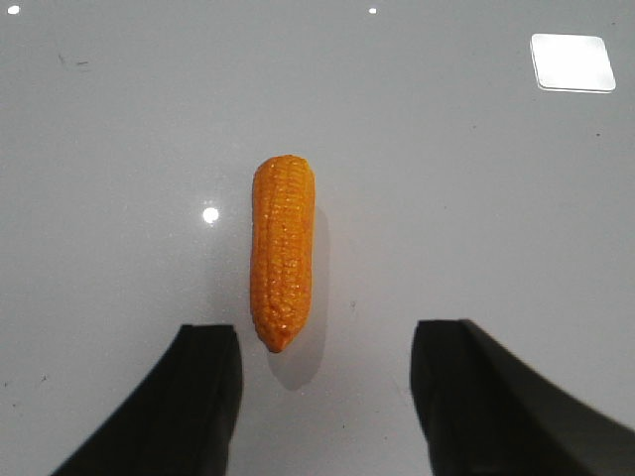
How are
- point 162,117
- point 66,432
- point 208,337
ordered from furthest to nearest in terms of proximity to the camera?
1. point 162,117
2. point 66,432
3. point 208,337

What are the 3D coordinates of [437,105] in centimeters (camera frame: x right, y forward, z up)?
(10.6, 42.2, 10.4)

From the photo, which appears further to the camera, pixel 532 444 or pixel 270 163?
pixel 270 163

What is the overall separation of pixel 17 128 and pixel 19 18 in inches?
5.69

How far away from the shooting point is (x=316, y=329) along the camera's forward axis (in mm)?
325

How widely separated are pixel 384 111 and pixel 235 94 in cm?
13.0

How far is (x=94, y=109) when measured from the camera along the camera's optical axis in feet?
1.370

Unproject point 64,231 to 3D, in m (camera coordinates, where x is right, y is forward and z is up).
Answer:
(-0.182, 0.359, -0.004)

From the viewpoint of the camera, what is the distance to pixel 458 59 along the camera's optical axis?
1.475 ft

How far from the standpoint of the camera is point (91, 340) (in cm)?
32.0

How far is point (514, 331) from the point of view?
1.066ft

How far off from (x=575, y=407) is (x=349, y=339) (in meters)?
0.248

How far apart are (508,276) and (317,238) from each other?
13.7cm

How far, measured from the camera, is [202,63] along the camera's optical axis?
0.445m

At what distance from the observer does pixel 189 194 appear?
0.376 meters

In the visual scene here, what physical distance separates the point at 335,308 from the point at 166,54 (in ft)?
0.945

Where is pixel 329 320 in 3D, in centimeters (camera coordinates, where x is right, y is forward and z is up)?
(1.1, 32.8, -6.3)

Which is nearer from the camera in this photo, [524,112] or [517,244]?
[517,244]

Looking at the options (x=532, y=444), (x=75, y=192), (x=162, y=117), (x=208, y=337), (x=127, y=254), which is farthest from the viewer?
(x=162, y=117)

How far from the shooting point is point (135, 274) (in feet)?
1.127

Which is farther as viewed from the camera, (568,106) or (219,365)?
(568,106)

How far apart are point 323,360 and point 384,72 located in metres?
0.264

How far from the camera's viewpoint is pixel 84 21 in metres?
0.473
